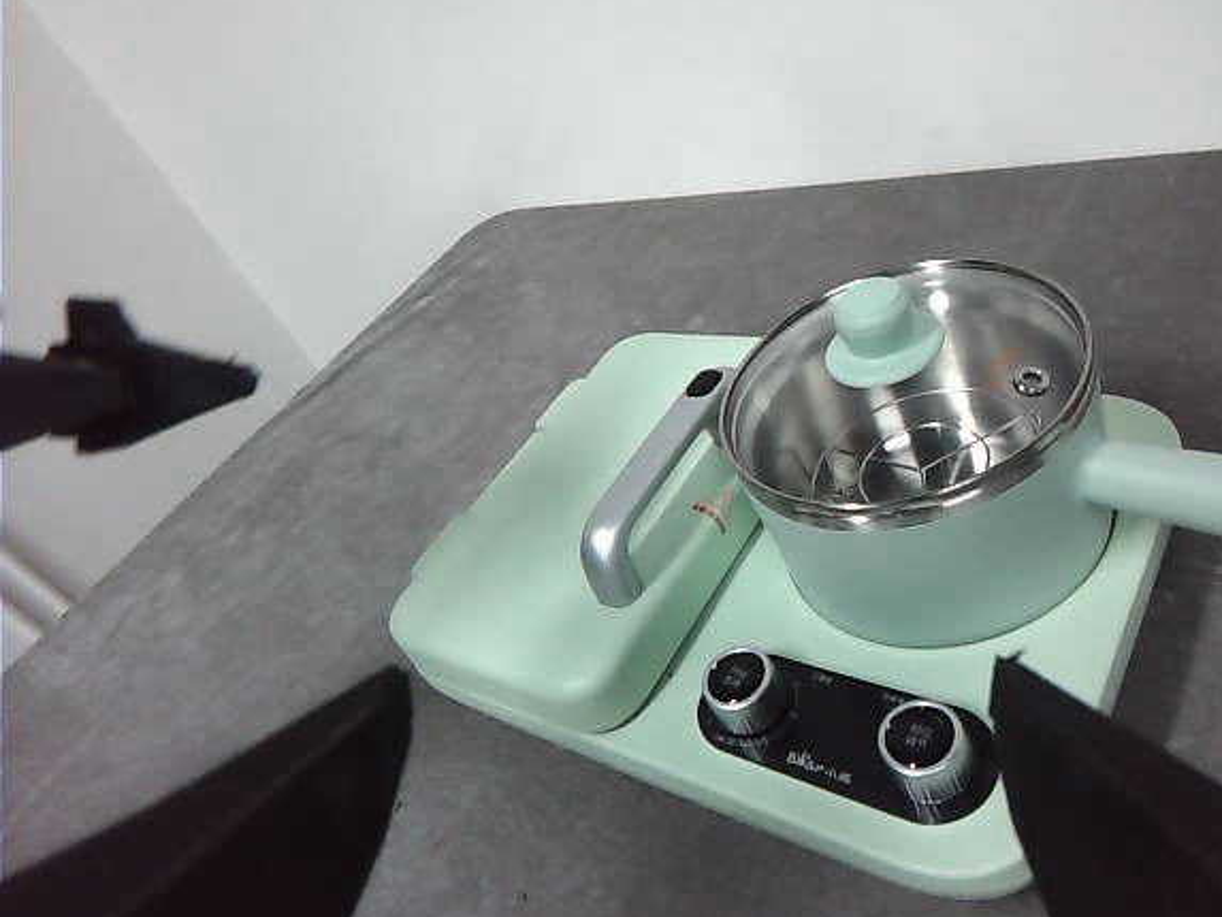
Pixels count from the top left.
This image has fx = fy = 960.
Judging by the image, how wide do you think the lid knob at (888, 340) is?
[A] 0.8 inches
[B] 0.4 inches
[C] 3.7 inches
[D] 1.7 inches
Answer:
[D]
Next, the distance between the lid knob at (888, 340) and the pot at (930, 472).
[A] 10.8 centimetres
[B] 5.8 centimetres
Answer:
[B]
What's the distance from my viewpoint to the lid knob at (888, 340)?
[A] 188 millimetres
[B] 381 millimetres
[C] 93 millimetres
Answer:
[B]
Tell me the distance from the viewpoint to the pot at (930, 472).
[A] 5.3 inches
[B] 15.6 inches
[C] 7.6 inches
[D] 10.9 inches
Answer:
[B]
